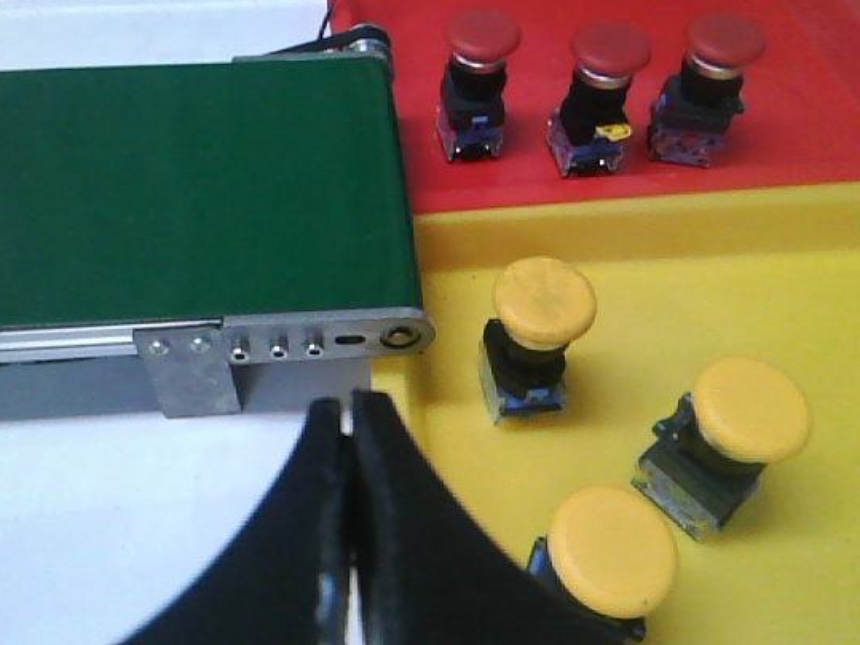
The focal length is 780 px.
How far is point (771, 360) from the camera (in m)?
0.360
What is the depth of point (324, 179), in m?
0.341
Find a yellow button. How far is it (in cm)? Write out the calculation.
Pixel: (610, 540)
Endpoints: (577, 597), (648, 503)
Size in pixels = √((648 - 577)² + (597 - 503)²) = 118 px
Physical size ≈ 3.7 cm
Distance = focal length × physical size / size in pixels = 780 × 3.7 / 118 = 24.5 cm
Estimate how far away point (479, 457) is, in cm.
33.3
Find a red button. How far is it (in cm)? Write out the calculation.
Pixel: (485, 37)
Endpoints: (447, 36), (520, 36)
Size in pixels = 520 - 447 = 73 px
Physical size ≈ 3.6 cm
Distance = focal length × physical size / size in pixels = 780 × 3.6 / 73 = 38.5 cm
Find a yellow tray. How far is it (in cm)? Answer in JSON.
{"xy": [709, 276], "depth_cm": 39.0}
